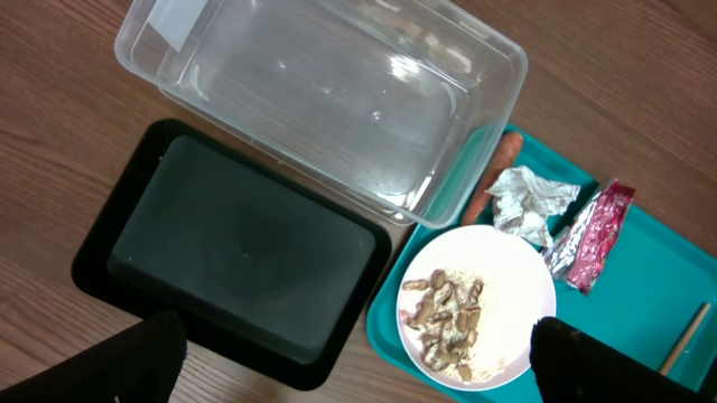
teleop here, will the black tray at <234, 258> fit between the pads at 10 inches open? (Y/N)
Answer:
Y
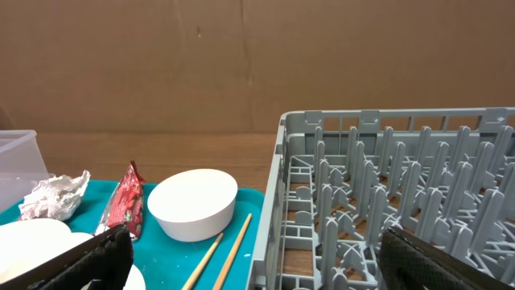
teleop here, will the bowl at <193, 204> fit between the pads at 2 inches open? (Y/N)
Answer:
N
